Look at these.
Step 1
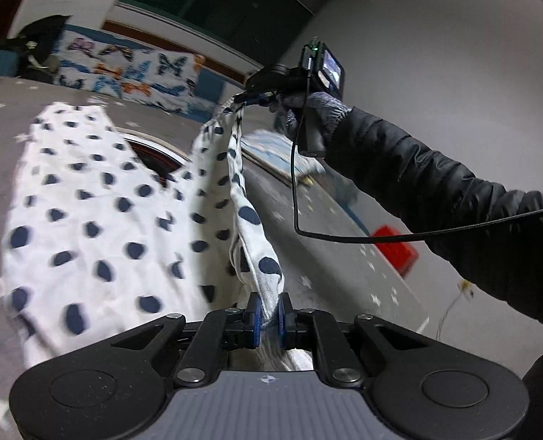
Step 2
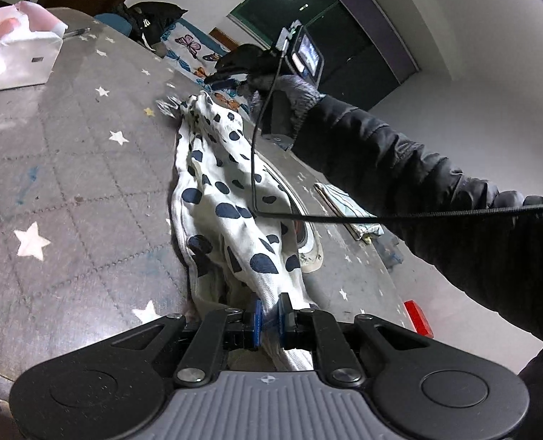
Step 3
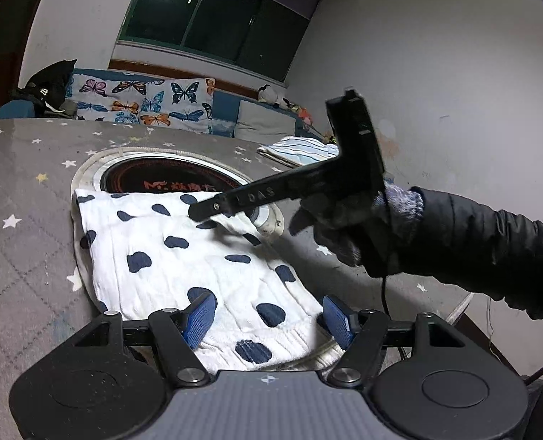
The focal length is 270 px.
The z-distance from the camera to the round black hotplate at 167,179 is 38.7 cm.
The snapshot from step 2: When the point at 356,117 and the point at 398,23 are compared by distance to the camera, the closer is the point at 356,117.
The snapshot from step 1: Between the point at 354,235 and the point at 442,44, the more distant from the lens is the point at 442,44.
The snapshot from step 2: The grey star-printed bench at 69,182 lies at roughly 15.9 cm from the camera.
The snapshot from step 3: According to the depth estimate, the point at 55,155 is 31.1 cm from the camera.
